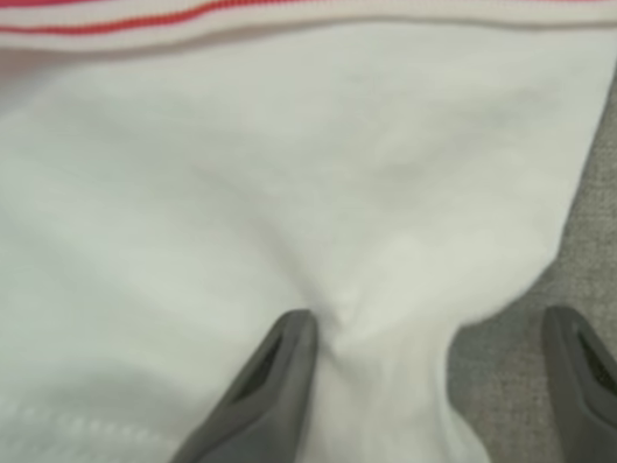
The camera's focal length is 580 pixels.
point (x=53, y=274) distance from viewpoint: 10.8 cm
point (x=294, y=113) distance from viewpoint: 10.5 cm
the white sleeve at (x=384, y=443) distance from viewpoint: 8.3 cm
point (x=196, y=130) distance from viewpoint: 10.8 cm
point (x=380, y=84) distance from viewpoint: 10.3 cm
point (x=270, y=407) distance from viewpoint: 8.0 cm
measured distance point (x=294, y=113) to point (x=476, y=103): 3.2 cm
